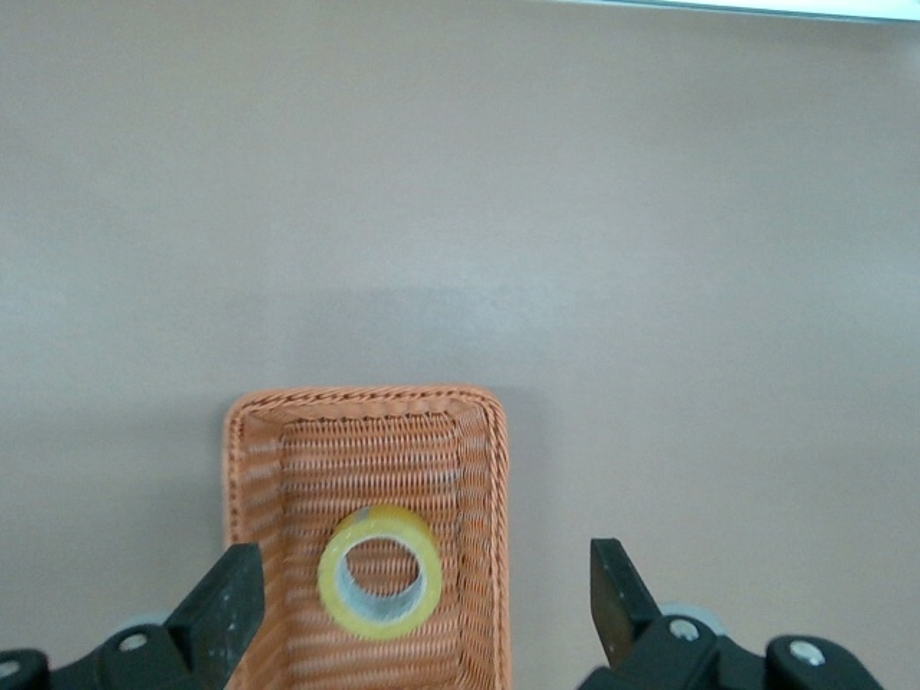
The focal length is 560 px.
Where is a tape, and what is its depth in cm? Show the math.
Pixel: (375, 617)
Edges: (380, 505), (380, 638)
Size in the image = 638 - 505 = 133 px
Real size ≈ 11.8 cm
Depth = focal length × real size / size in the image = 560 × 11.8 / 133 = 49.7 cm
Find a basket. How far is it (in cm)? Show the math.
Pixel: (311, 453)
Edges: (228, 541), (504, 537)
Size in the image = √((504 - 228)² + (541 - 537)²) = 276 px
Real size ≈ 23.6 cm
Depth = focal length × real size / size in the image = 560 × 23.6 / 276 = 47.9 cm
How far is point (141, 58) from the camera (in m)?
0.509
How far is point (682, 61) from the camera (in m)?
0.561
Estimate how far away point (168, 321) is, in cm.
51.5
